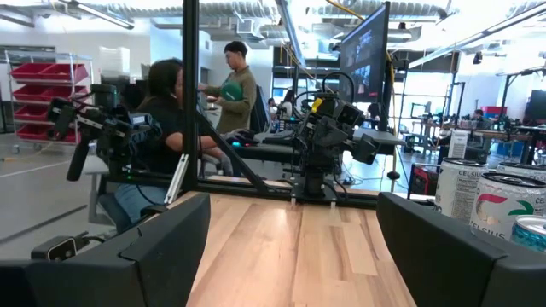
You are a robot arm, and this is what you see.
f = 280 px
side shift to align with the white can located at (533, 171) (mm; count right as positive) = 338
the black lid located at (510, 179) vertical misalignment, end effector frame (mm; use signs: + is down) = 73
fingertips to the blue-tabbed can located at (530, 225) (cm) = 24.9
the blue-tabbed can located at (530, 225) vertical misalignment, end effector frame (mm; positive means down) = 83
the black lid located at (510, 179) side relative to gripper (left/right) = right
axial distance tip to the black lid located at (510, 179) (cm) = 17.4
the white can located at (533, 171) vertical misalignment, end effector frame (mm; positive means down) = 93
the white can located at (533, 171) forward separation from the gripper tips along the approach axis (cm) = 24.0
